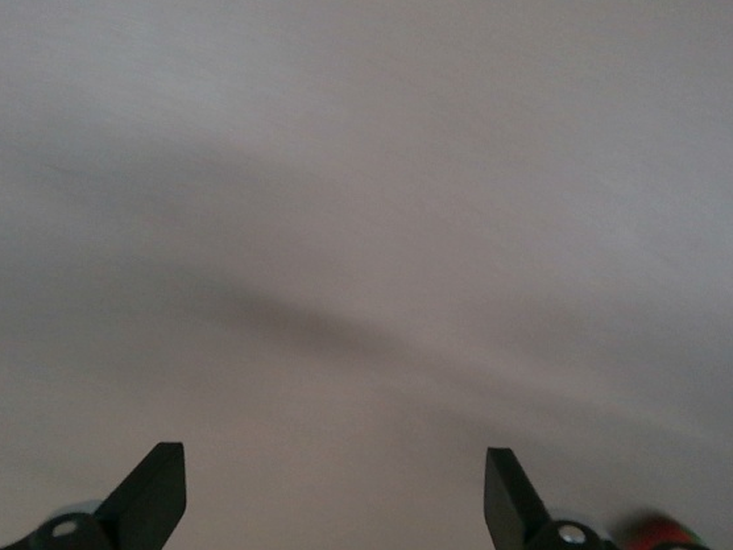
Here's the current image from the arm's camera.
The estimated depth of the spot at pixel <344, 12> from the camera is 0.264 m.
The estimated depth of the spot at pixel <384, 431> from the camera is 0.297 m.
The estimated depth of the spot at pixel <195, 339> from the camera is 0.301 m.
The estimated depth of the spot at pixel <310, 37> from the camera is 0.268 m.
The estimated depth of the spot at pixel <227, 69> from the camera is 0.275 m.
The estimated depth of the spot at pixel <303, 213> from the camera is 0.282 m.
